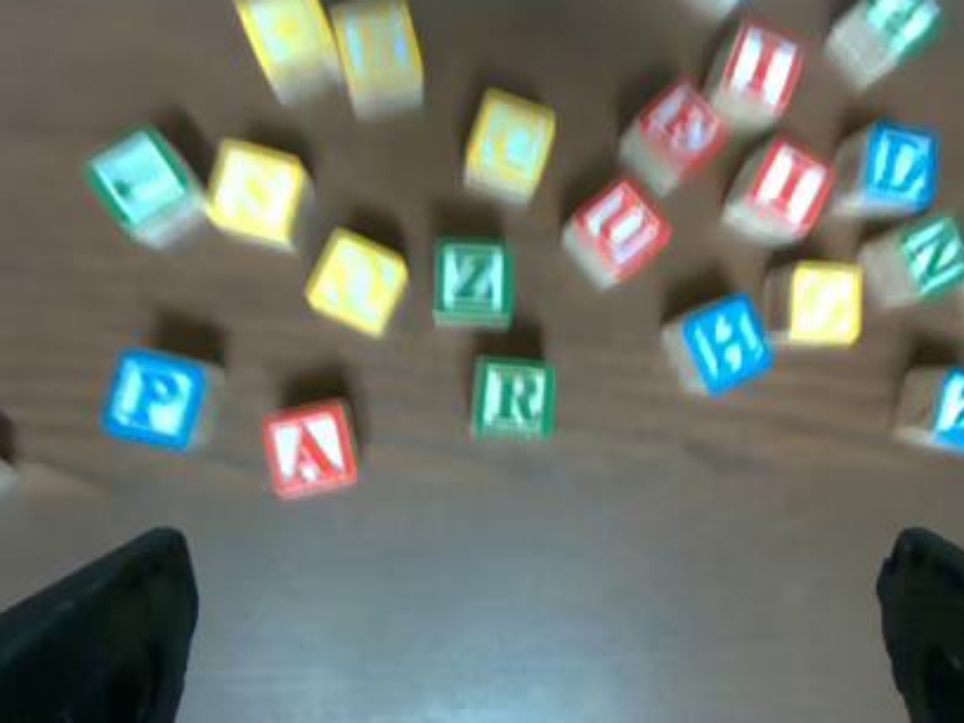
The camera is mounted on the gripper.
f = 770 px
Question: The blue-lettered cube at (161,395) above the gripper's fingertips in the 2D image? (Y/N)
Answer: Y

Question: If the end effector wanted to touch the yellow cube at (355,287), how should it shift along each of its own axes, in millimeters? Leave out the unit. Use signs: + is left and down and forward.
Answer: [66, 50, 193]

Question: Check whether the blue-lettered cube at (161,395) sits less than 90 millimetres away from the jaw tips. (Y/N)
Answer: N

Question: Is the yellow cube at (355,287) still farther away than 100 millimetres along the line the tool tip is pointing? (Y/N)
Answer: Y

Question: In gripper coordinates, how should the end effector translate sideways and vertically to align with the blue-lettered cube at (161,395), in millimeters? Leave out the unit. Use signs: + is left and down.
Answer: [134, 80]

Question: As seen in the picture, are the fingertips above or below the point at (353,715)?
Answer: above

